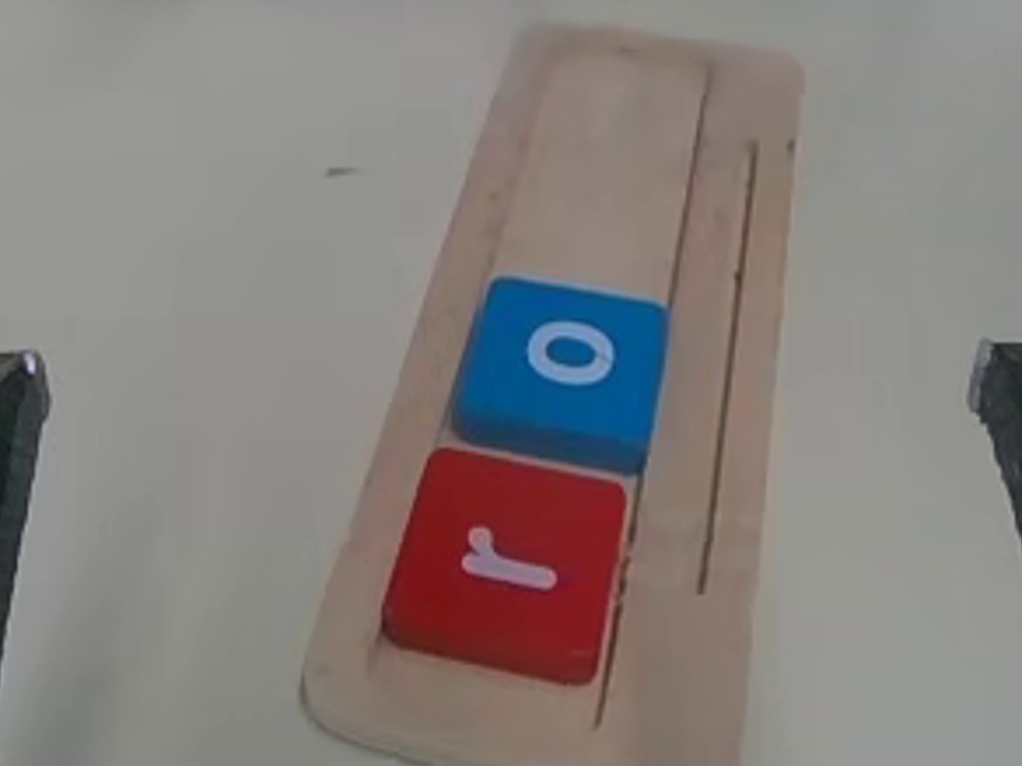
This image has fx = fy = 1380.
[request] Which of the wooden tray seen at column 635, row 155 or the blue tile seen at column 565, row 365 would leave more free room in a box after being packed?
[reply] the blue tile
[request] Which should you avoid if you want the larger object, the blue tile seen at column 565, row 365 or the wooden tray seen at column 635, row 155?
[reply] the blue tile
